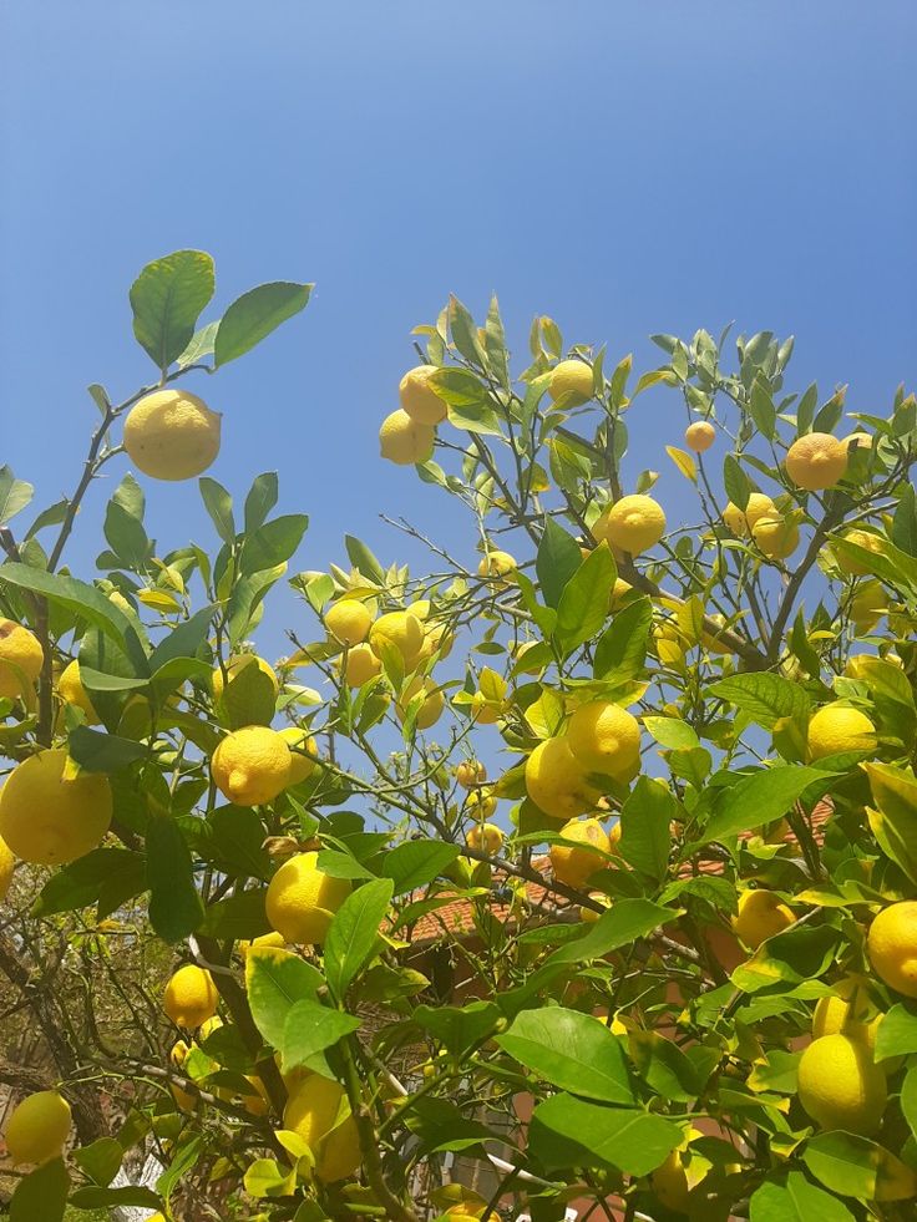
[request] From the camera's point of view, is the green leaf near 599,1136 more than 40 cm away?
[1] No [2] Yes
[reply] 2
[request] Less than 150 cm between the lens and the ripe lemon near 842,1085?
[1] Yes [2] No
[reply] 1
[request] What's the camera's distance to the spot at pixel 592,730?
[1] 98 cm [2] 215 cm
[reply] 1
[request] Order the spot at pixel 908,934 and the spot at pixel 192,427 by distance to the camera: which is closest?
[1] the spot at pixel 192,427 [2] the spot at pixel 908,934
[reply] 2
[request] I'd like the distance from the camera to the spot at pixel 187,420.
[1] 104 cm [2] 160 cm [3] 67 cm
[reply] 1
